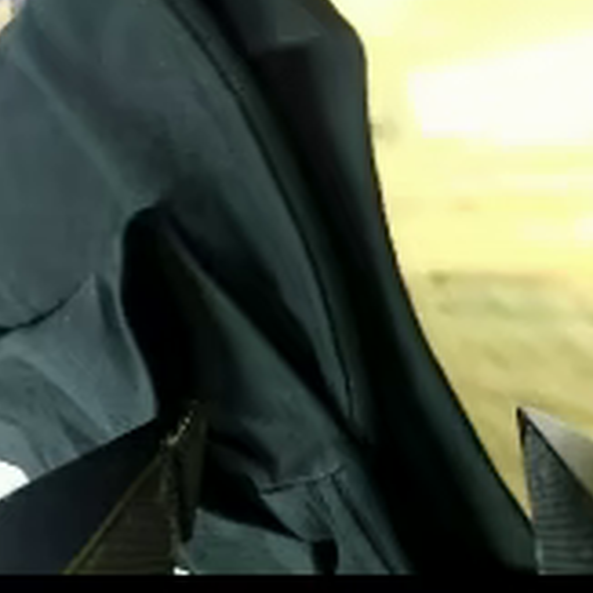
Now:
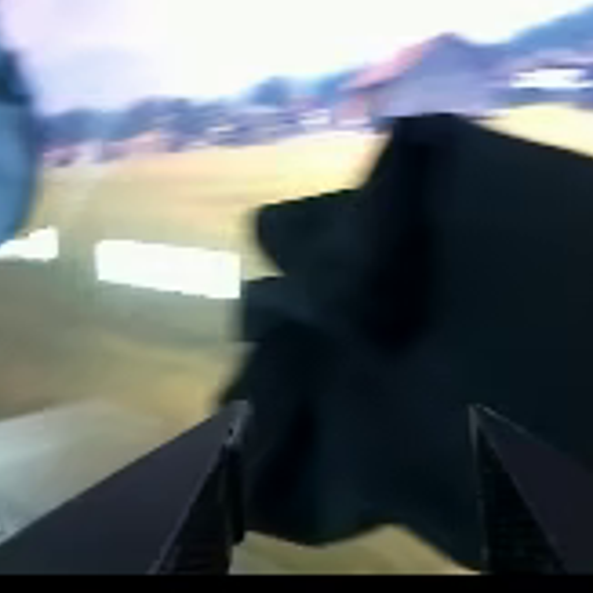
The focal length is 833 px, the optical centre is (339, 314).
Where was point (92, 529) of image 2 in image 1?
on the gripper
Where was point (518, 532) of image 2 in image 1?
on the gripper
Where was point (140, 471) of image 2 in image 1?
on the gripper
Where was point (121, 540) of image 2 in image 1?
on the gripper
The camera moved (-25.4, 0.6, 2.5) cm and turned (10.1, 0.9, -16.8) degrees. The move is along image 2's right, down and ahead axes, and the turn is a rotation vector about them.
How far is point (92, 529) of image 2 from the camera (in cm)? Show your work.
In image 1: it moves with the camera, so can't triangulate
Depth ≈ 10.7 cm
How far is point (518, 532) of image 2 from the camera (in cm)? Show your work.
In image 1: it moves with the camera, so can't triangulate
Depth ≈ 13.5 cm
